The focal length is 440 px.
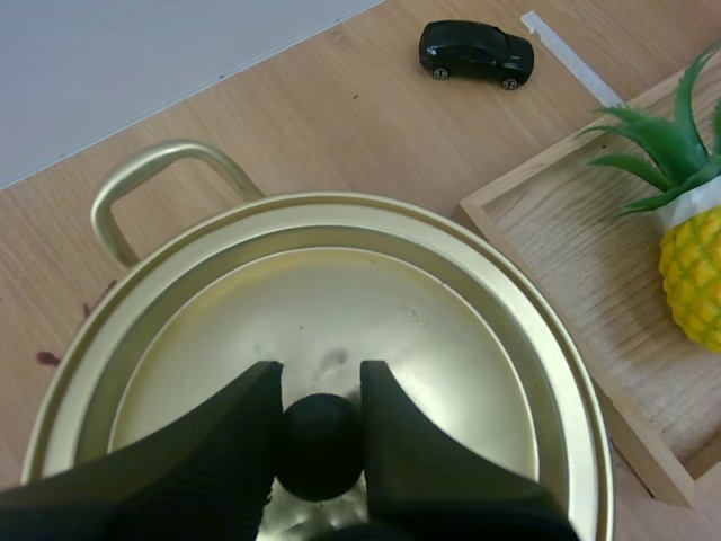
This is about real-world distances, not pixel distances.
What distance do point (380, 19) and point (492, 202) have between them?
151 mm

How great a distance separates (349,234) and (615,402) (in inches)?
5.33

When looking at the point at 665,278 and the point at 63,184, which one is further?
the point at 63,184

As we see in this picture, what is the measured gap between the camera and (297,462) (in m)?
0.111

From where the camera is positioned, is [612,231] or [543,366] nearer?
[543,366]

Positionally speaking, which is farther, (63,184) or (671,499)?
(63,184)

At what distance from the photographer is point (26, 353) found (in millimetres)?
213

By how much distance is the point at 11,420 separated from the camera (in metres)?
0.204

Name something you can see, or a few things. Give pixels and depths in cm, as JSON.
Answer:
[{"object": "black knob", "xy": [319, 445], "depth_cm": 11.1}]

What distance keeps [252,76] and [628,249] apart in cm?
23.4

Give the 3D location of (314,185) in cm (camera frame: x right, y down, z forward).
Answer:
(-3.0, -4.7, 24.4)

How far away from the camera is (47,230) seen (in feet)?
0.763

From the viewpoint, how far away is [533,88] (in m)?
0.265

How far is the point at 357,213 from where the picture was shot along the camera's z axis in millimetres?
158

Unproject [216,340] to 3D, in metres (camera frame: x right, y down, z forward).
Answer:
(-0.051, 0.024, 0.147)

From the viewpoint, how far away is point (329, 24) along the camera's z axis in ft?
0.904

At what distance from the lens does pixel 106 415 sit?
0.459 feet

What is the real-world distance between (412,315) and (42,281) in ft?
0.651
